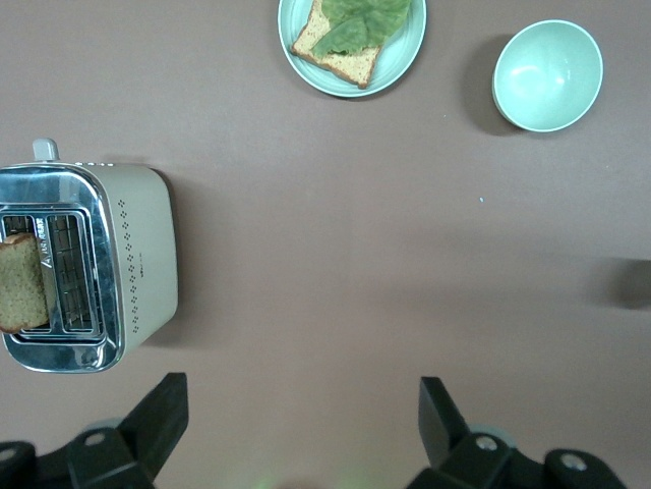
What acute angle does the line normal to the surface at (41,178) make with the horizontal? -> 82 degrees
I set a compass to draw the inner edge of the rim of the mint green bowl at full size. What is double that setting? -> 0.125 m
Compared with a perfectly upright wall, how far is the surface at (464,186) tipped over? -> 90 degrees
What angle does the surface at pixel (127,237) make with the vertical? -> 2 degrees
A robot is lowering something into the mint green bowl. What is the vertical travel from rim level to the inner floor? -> 0.038 m
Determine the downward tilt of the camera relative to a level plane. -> 79 degrees
